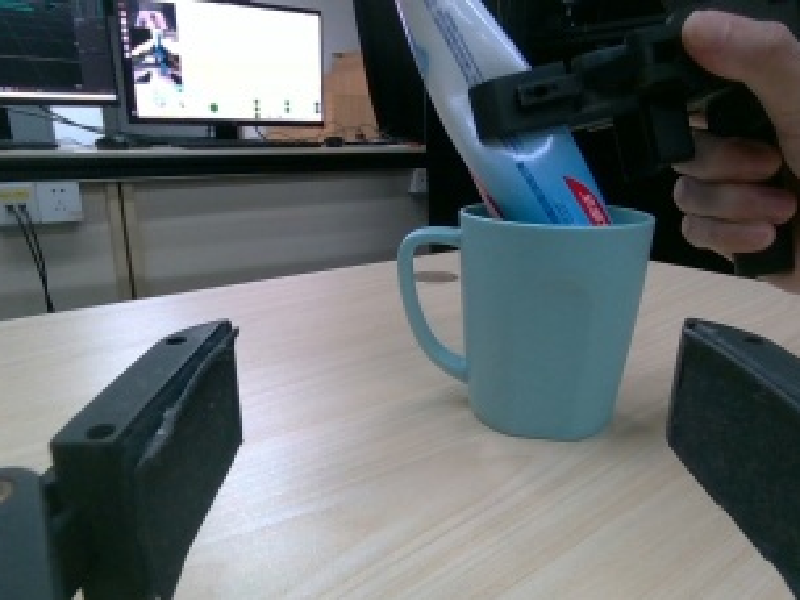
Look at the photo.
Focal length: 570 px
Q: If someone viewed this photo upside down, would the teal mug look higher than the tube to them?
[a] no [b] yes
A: b
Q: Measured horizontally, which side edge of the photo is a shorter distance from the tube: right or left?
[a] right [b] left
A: a
